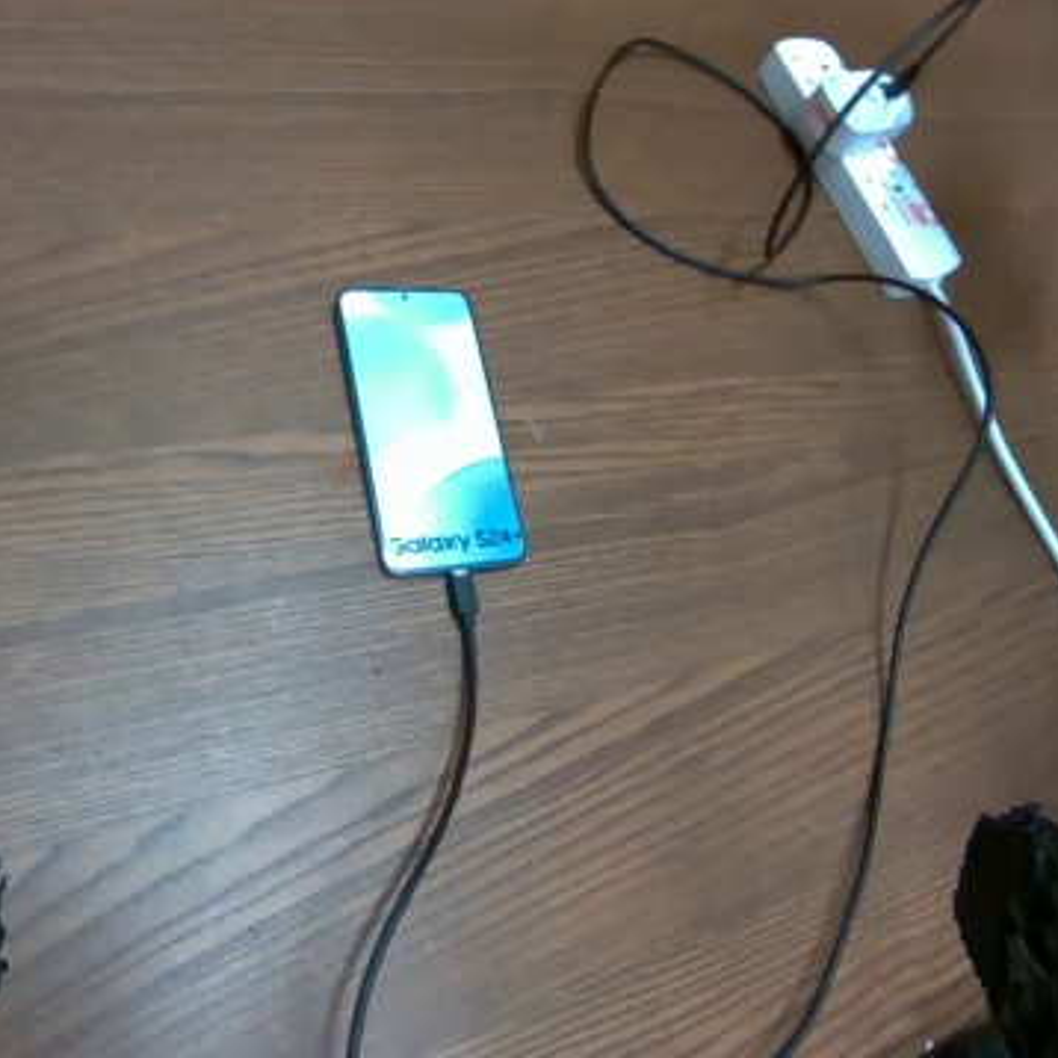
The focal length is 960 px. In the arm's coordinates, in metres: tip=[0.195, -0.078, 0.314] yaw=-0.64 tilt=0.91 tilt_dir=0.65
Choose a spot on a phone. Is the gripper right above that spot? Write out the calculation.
Phone: at (444, 506)
Spot straight below the gripper: (173, 918)
Offset right in the image ~ 0.106 m
Offset up in the image ~ 0.191 m
Image right, in the arm's axes = (cos(yaw), sin(yaw)) = (cos(-0.64), sin(-0.64)) = (0.802, -0.597)
Image up, in the arm's axes = (-sin(yaw), cos(yaw)) = (0.597, 0.802)
Move = offset right * image right + offset up * image up = 0.106 * (0.802, -0.597) + 0.191 * (0.597, 0.802) = (0.199, 0.090) m
Target = tip + move = (0.195, -0.078) + (0.199, 0.090) = (0.394, 0.012) m
Length of the move = sqrt(0.199**2 + 0.090**2) = 0.218 m
Lined up (within 0.02 m)? 0.218 >= 0.02, so no
